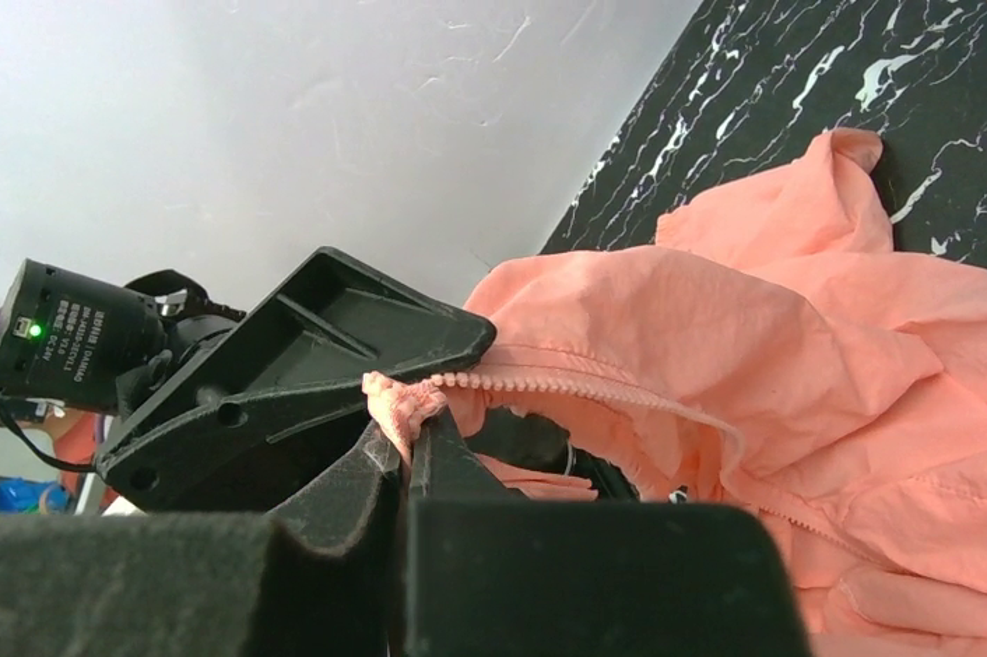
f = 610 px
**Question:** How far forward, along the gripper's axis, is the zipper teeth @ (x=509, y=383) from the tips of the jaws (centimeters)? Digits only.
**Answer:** 1.6

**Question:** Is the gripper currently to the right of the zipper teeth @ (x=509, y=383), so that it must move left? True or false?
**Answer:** false

